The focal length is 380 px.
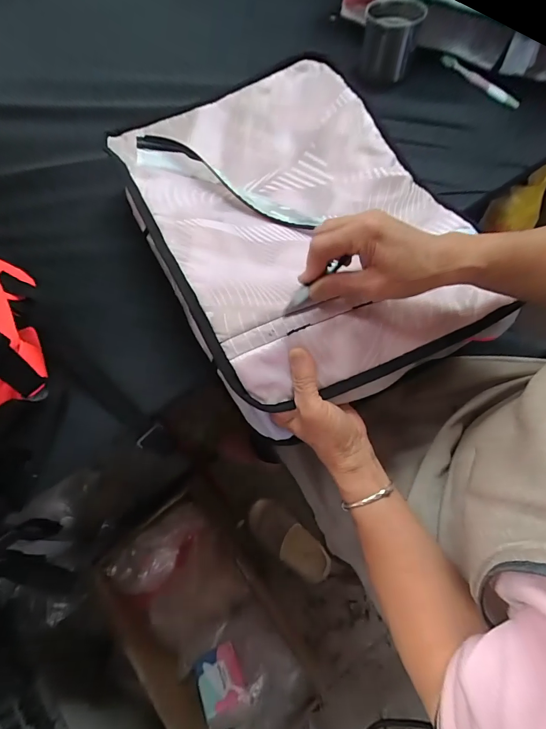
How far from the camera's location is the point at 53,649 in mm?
801

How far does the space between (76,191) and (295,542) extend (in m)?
0.94

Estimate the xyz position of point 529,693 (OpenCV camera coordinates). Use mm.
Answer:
(114, 147, 171)

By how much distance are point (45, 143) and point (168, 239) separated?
0.52m

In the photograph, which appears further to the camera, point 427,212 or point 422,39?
point 422,39

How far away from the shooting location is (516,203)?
2.708 feet

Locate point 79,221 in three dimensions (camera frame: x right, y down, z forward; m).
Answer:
(-0.303, -0.222, 0.597)

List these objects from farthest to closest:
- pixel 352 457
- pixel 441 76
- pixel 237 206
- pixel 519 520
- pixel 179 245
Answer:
pixel 441 76
pixel 237 206
pixel 179 245
pixel 352 457
pixel 519 520

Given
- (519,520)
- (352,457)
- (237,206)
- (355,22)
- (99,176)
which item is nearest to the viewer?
(519,520)

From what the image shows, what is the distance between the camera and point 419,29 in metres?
0.68

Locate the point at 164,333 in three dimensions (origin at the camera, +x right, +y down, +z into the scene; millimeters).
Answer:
(-146, -42, 518)

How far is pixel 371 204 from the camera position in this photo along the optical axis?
517 mm

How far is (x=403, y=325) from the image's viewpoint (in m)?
0.38

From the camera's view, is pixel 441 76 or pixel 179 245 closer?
pixel 179 245

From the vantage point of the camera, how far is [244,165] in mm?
561

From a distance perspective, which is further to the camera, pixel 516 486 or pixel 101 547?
pixel 101 547

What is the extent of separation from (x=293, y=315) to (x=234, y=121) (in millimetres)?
389

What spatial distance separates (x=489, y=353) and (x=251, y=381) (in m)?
0.37

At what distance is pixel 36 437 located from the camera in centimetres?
38.8

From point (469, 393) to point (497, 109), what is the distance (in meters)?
0.54

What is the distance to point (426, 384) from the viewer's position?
0.52 meters

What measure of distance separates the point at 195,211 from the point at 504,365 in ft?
1.44

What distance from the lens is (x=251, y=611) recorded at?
33.78 inches
